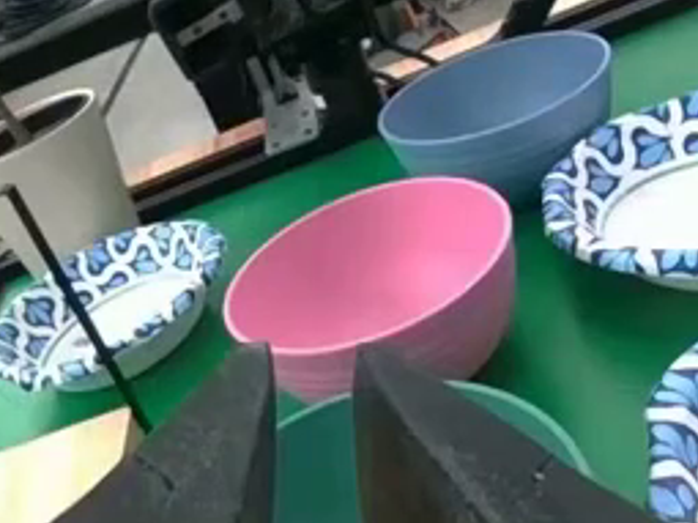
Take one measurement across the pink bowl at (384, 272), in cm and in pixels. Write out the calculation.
True size ~ 14.8 cm
Edge pixels: (226, 307), (513, 268)
Size in the image = sqrt((513 - 226)**2 + (307 - 268)**2) = 290 px
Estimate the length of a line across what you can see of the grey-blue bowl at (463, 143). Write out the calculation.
True size ~ 14.8 cm
Edge pixels: (379, 117), (606, 117)
Size in the image = 606 - 379 = 227 px
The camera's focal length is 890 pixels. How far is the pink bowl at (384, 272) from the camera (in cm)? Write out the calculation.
Depth = focal length * true size / size in the image = 890 * 14.8 / 290 = 45.4 cm
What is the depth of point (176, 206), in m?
0.814
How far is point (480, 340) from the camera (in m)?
0.403
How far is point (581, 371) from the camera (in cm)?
42.0
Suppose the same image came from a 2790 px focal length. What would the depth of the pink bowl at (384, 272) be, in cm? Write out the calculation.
Depth = focal length * true size / size in the image = 2790 * 14.8 / 290 = 142.4 cm
